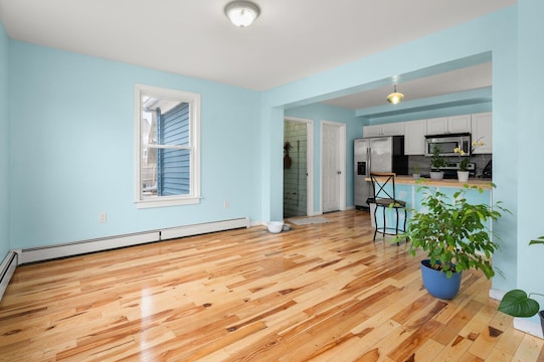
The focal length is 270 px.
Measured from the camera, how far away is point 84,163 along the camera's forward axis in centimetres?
326

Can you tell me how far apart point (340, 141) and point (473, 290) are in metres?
4.57

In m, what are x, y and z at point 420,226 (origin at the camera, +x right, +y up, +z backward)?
(1.26, -0.39, -2.41)

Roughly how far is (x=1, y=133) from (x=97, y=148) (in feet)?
3.06

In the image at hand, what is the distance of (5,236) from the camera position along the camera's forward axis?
264 centimetres

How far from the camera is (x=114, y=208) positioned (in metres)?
3.50

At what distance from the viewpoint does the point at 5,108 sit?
2.60m

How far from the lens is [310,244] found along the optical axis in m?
3.90

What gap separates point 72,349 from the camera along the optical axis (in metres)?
1.65

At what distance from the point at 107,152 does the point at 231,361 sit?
298cm

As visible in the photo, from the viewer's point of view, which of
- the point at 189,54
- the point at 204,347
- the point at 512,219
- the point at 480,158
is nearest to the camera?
the point at 204,347

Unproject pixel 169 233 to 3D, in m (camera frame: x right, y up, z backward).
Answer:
(-1.51, -0.77, -3.95)

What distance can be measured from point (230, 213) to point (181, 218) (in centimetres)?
87

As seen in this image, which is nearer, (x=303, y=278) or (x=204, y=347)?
(x=204, y=347)

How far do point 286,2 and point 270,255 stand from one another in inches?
106

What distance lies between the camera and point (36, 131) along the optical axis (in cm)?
294

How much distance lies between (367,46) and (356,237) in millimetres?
2671

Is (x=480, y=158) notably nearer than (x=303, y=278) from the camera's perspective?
No

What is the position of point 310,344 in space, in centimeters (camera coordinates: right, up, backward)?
(24, -103, -178)

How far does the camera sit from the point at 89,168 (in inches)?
130

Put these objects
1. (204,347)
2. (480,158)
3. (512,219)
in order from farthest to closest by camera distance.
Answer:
(480,158), (512,219), (204,347)

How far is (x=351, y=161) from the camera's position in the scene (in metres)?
7.00

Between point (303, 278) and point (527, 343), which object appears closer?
point (527, 343)
